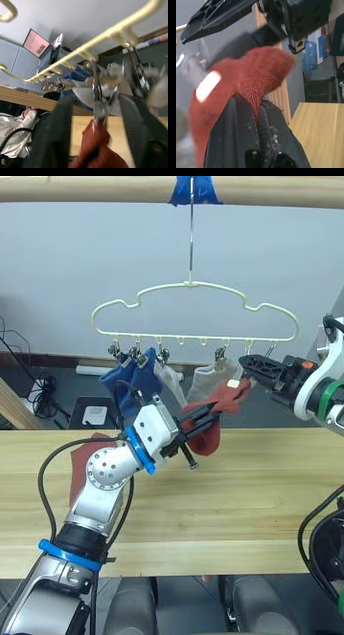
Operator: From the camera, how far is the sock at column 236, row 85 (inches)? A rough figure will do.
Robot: 4 inches.
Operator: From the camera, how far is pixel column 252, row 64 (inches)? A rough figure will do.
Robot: 4 inches.
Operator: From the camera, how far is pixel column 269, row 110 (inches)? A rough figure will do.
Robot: 3 inches.
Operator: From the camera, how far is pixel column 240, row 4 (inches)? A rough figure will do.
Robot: 5 inches.
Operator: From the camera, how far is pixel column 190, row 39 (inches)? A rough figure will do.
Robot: 5 inches.
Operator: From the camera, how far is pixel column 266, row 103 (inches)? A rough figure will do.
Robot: 3 inches.
